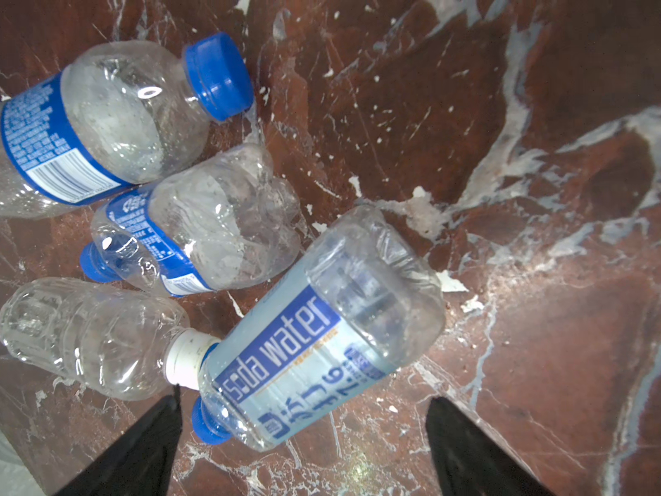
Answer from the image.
Operator: distance camera pixel (91, 200)
Robot: about 0.141 m
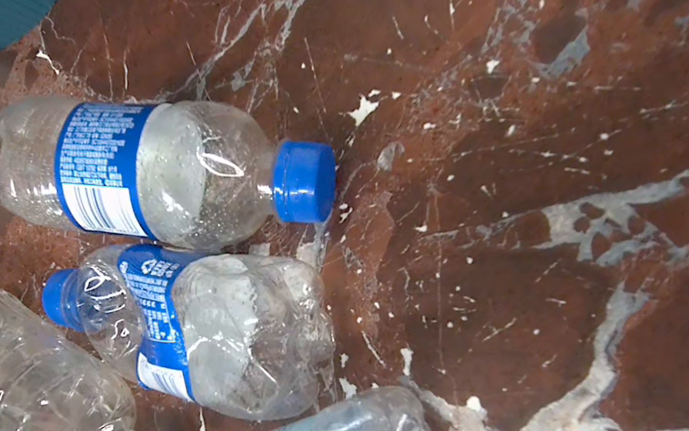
Operator: distance camera pixel (98, 293)
Robot: about 0.236 m
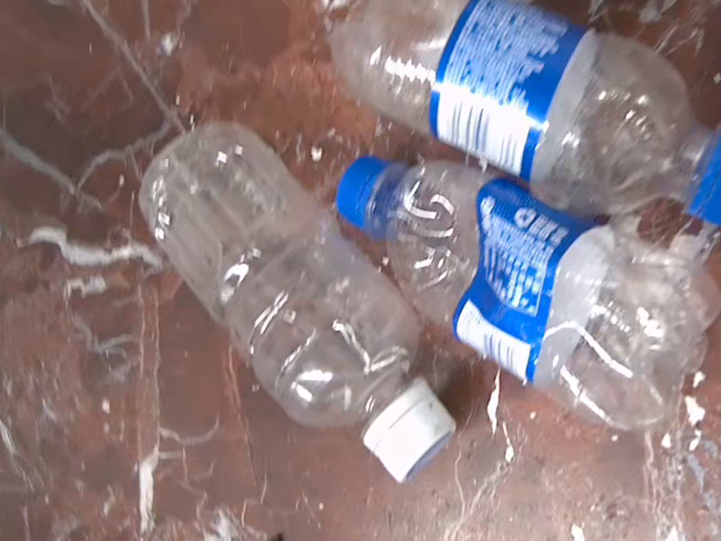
Operator: distance camera pixel (615, 375)
Robot: about 0.191 m
